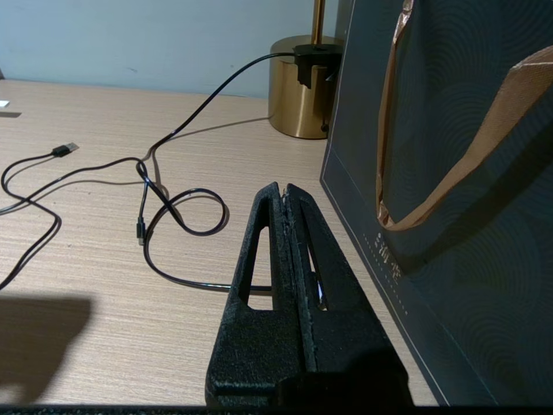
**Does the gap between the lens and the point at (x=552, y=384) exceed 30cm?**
Nope

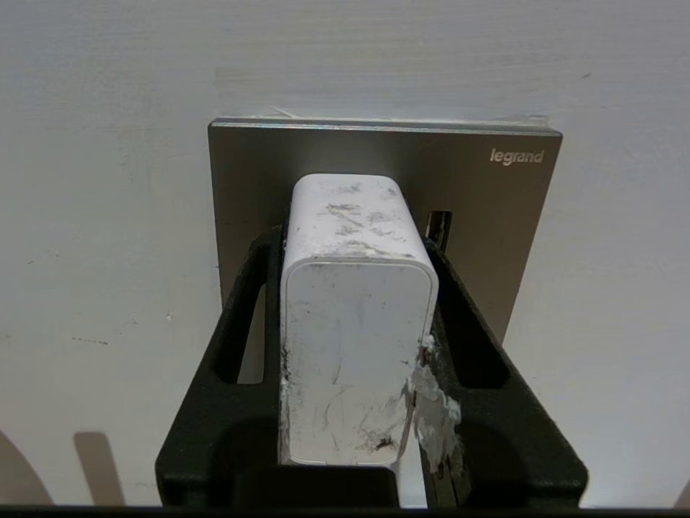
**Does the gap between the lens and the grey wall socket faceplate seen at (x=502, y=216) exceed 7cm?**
Yep

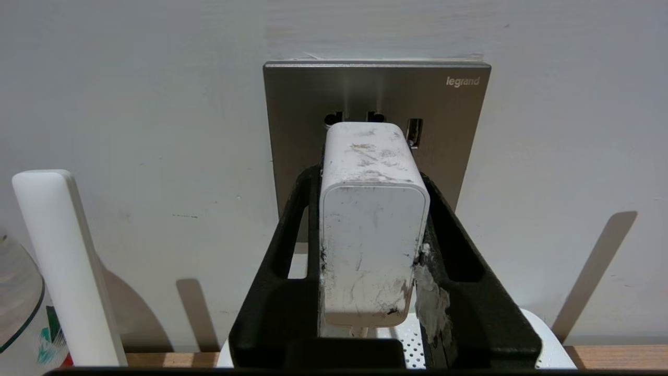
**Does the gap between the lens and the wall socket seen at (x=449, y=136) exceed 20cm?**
Nope

